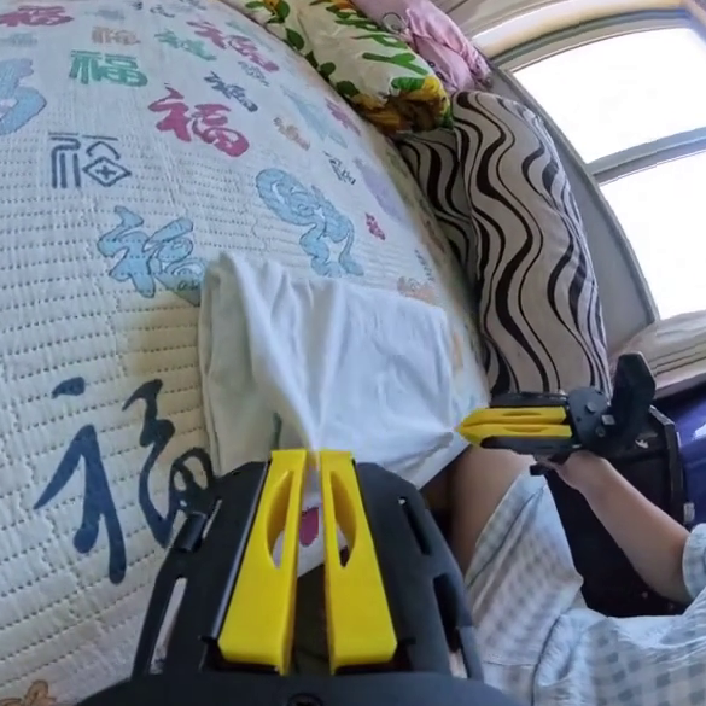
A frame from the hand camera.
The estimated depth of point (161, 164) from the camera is 9.1 in.
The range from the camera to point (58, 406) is 4.8 in.
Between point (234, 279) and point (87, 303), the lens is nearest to point (87, 303).
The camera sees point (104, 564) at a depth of 4.1 in.
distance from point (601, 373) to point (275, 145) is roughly 29.2 in
